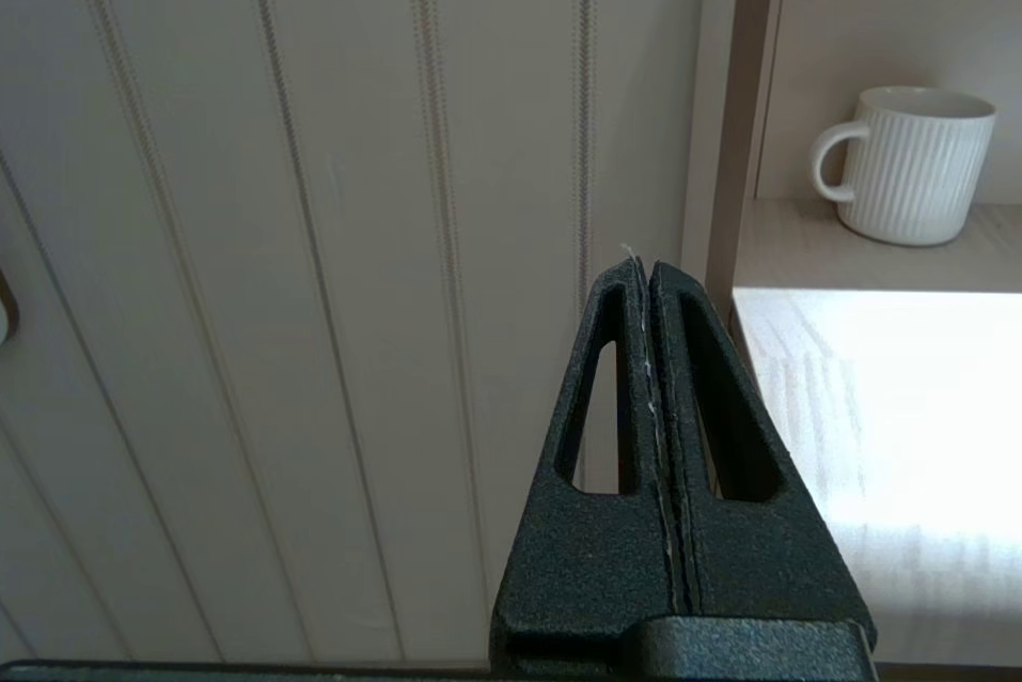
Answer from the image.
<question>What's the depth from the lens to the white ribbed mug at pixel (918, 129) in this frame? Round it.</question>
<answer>43 cm from the camera.</answer>
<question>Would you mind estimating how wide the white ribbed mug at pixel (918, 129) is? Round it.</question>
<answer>Around 10 cm across.</answer>
